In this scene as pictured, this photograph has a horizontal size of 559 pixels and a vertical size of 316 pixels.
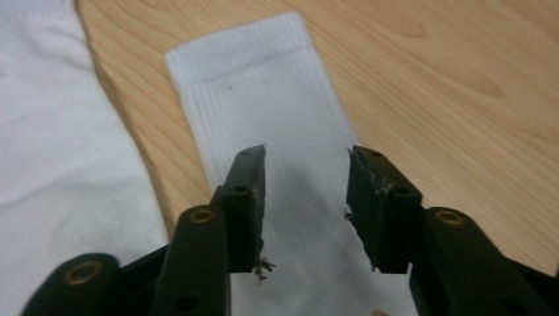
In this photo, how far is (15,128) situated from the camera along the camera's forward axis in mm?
126

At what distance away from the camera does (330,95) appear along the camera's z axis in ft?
0.474

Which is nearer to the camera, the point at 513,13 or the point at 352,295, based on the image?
the point at 352,295

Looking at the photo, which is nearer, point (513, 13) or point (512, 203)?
point (512, 203)

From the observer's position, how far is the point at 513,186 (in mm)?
138

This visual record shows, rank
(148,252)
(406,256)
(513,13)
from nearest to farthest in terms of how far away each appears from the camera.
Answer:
1. (406,256)
2. (148,252)
3. (513,13)

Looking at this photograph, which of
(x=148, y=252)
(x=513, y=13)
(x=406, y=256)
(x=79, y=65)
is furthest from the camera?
(x=513, y=13)

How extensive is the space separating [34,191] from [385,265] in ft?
0.451

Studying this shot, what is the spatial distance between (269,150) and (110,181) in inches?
2.74

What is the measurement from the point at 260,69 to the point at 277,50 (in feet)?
0.045

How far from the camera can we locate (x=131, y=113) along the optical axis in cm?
13.5

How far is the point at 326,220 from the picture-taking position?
0.424 feet

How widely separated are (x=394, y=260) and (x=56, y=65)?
0.163 metres

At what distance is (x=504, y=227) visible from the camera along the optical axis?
0.437 ft

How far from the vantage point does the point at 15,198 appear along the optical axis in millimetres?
118

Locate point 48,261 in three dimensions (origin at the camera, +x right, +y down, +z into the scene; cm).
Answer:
(-9.0, 4.1, 11.1)

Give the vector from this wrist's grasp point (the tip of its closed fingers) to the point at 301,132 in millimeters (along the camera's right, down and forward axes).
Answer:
(2, -19, 27)

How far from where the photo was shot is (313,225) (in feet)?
0.420

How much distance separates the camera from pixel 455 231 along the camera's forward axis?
0.207ft

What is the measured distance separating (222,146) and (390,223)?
84 millimetres

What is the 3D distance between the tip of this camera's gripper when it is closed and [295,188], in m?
0.021

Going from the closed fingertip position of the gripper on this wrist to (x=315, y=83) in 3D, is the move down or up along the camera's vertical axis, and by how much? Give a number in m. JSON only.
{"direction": "up", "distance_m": 0.044}

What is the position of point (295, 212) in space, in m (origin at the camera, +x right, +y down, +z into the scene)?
(0.008, 0.025, 0.129)

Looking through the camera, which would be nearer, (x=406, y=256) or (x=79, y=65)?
(x=406, y=256)

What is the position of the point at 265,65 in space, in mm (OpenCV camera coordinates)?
(-7, -47, 144)

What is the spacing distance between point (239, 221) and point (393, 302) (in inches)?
3.56

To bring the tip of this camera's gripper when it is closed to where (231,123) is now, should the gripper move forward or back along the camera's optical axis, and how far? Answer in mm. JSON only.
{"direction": "forward", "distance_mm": 24}
